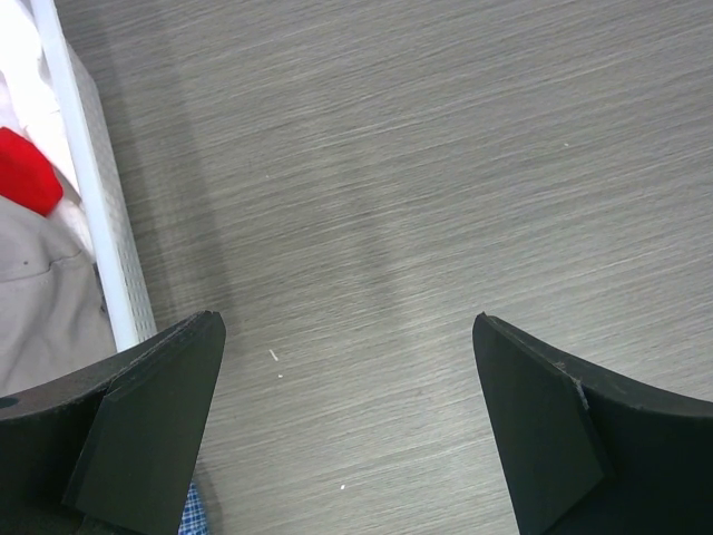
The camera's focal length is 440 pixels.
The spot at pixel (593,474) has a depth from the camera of 7.7cm.
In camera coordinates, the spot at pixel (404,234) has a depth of 35.6cm.
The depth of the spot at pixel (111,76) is 36.7cm.
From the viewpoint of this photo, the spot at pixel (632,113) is 35.5cm away.
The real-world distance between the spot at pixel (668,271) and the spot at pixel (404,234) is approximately 21.5cm.
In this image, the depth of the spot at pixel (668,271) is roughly 34.9cm.
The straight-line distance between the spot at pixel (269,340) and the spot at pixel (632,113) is 35.1cm.
